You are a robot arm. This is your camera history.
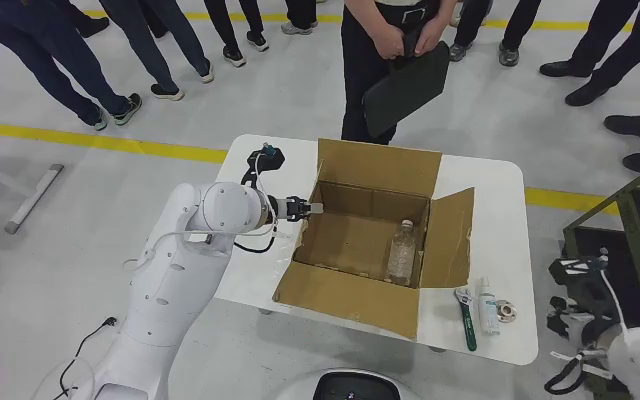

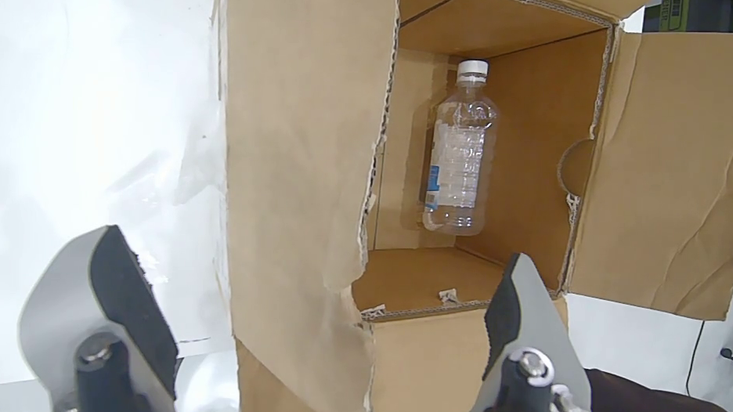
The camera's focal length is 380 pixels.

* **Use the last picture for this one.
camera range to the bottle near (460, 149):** 0.391m.
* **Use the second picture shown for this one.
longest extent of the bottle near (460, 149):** 0.188m.
